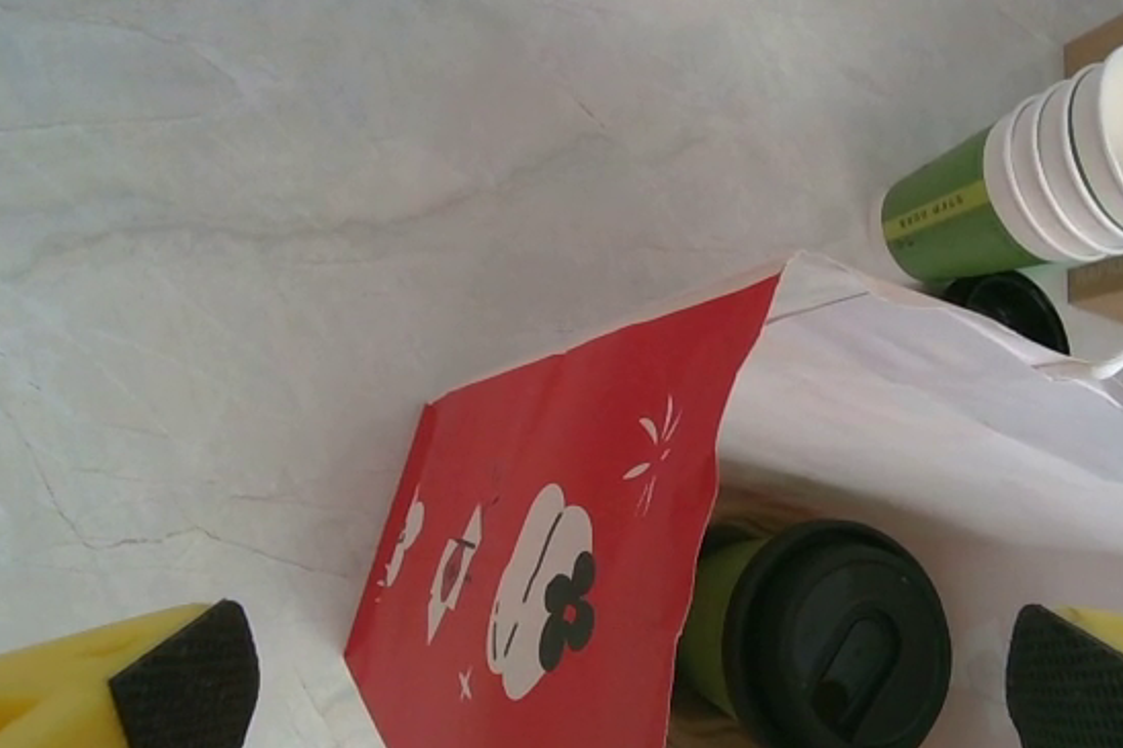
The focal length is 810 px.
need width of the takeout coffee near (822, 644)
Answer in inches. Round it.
4 inches.

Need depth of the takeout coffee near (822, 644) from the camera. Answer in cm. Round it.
27 centimeters.

